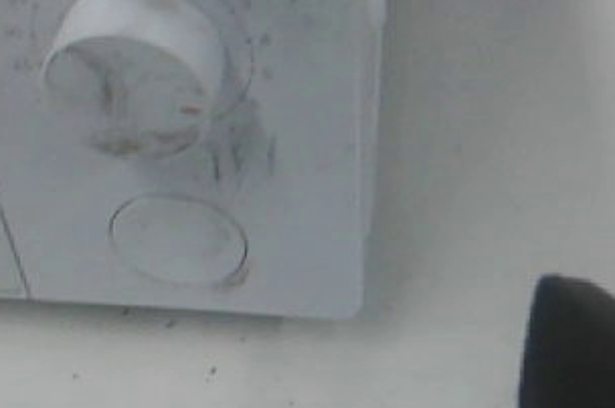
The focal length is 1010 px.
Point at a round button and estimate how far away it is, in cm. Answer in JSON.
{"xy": [179, 239], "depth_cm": 25.7}
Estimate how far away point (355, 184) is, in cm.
23.6
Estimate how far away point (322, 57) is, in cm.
21.2
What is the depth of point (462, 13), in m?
0.409
